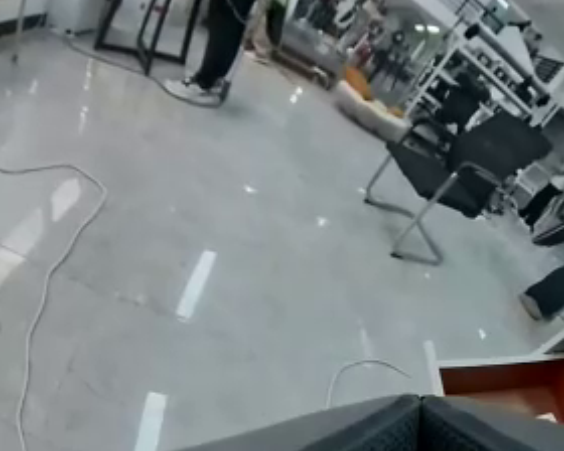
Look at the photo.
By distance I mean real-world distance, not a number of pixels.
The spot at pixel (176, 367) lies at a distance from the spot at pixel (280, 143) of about 5.1 feet.
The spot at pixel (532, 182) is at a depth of 12.3 feet.
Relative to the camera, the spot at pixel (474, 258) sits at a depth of 6.4 feet.
